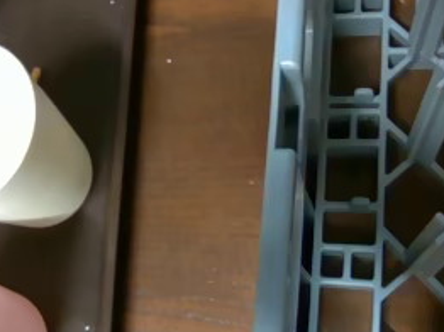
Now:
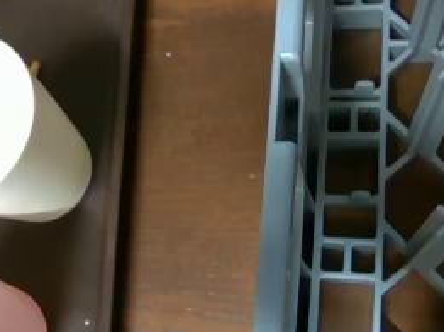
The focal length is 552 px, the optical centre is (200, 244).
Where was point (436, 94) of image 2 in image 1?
[435, 101]
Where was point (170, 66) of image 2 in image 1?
[171, 73]
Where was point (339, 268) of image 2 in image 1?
[339, 274]
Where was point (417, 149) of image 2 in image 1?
[416, 156]
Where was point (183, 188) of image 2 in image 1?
[184, 194]
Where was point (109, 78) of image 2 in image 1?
[110, 85]
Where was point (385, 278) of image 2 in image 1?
[384, 285]
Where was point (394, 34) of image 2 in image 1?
[393, 42]
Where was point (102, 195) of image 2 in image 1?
[103, 201]
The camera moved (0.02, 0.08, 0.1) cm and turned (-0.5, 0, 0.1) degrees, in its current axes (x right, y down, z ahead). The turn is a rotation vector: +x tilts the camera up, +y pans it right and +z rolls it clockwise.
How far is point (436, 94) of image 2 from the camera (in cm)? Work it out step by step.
Same point in image 1: (435, 101)
Lens distortion: small
With the camera's turn undone = (435, 101) rotated by (0.5, 0, -0.1) degrees = (435, 95)
Disparity in x = 435 - 436 = -1 px, too small to triangulate
Depth by eye: about 18.8 cm
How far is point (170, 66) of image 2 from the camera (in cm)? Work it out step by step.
Same point in image 1: (171, 73)
Lens distortion: small
With the camera's turn undone = (171, 73) rotated by (0.5, 0, -0.1) degrees = (171, 68)
Disparity in y = 68 - 66 = 2 px, too small to triangulate
Depth by eye: about 30.4 cm
